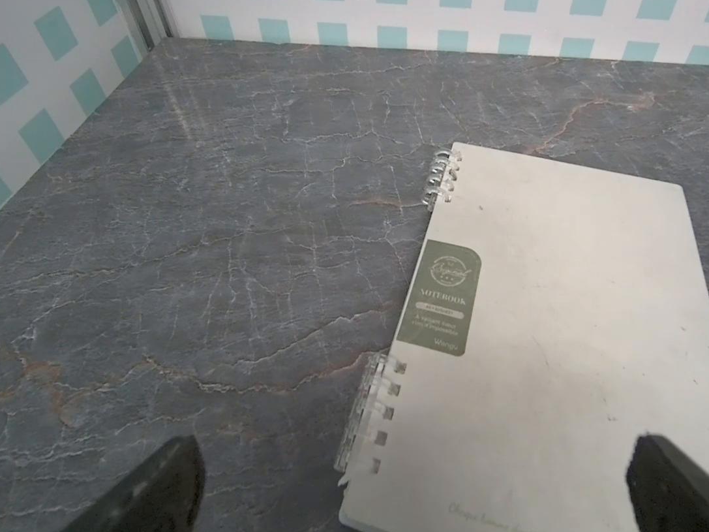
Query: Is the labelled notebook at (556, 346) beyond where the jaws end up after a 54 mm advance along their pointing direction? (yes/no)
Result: Yes
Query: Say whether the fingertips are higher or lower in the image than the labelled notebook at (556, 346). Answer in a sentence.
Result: The fingertips are lower in the image.
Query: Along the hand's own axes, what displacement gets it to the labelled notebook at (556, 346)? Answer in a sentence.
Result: It's 70 mm to the right, 57 mm down and 98 mm forward.
